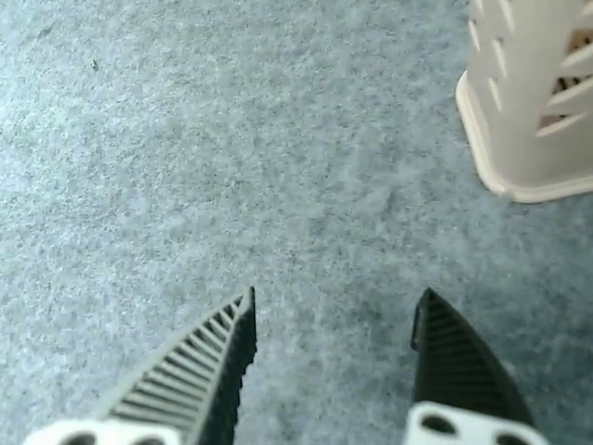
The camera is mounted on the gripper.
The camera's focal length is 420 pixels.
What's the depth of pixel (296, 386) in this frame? Somewhere near 16.2cm.
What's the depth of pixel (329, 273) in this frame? Somewhere near 17.4cm.
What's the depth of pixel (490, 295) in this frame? Somewhere near 15.1cm.
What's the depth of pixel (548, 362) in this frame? Somewhere near 13.8cm.
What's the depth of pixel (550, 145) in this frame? Somewhere near 13.4cm.
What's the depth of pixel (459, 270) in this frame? Somewhere near 15.8cm.
